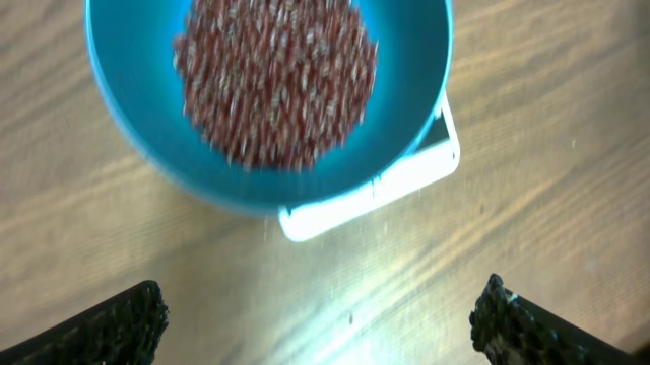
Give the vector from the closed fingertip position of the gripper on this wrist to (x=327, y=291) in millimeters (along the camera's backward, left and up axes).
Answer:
(-173, -2, -55)

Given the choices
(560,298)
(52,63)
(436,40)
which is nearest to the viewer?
(436,40)

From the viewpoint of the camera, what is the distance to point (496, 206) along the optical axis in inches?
11.42

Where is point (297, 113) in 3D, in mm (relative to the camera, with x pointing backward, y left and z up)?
(-201, 18, 43)

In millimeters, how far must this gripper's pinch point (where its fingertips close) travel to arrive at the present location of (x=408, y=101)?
129

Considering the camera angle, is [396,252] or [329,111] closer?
[329,111]

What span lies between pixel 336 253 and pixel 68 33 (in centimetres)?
24.8

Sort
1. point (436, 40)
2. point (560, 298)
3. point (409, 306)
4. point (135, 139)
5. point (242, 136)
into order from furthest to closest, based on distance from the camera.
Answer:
1. point (560, 298)
2. point (409, 306)
3. point (242, 136)
4. point (436, 40)
5. point (135, 139)

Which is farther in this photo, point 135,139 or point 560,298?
point 560,298

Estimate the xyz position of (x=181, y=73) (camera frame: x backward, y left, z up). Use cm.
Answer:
(-19.5, 8.6, 6.5)

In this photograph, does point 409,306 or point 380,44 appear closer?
point 380,44

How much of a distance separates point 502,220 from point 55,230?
35.3 cm

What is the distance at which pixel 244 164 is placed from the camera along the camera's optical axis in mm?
200

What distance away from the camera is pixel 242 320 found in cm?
25.8

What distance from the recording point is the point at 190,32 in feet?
0.64

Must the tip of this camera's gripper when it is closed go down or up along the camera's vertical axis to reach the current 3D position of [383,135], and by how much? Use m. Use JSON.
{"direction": "up", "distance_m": 0.061}

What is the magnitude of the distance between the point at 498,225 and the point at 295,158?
0.20 m

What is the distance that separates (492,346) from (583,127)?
0.983 feet

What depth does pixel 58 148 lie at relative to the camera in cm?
22.7

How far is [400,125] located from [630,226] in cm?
29.8

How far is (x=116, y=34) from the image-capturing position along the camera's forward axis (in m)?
0.15

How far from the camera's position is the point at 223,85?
0.20 metres

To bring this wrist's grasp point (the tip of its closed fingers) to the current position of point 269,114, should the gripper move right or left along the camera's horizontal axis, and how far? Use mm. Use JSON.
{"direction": "left", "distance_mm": 33}

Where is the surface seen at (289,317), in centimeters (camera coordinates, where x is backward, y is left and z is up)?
(-26.4, 2.9, -10.8)

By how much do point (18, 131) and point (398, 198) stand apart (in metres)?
0.28

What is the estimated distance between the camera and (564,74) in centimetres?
29.3

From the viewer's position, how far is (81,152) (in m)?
0.23
